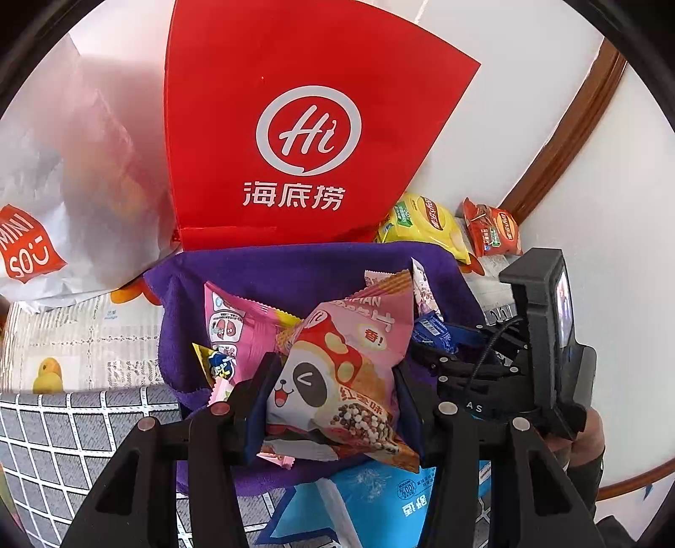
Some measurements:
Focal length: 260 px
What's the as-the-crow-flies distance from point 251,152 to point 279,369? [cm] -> I'd say 16.7 centimetres.
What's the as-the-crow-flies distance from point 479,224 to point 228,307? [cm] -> I'd say 47.7 centimetres.
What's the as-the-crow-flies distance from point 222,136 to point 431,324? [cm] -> I'd say 25.7 centimetres.
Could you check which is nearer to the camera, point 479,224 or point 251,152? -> Point 251,152 is in front.
